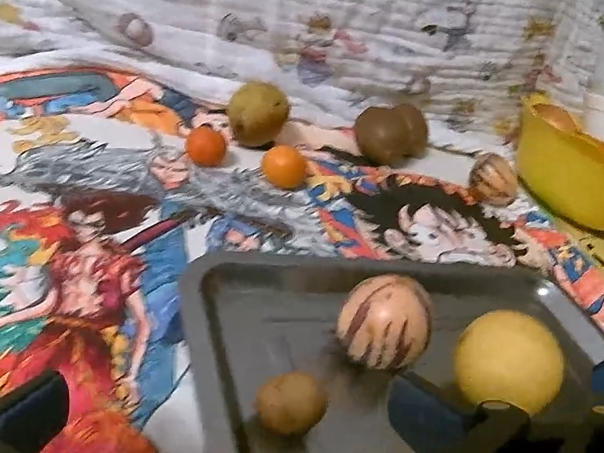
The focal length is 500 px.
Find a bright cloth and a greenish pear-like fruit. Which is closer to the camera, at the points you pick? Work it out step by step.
Bright cloth: pixel (34, 258), depth: about 25.1 cm
Greenish pear-like fruit: pixel (258, 112), depth: about 41.9 cm
Compare the depths: 25.1 < 41.9
Closer: bright cloth
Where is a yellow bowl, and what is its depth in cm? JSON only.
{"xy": [575, 184], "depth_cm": 44.9}
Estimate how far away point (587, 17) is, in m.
0.477
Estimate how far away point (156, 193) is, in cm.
34.5
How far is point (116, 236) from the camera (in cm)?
28.0
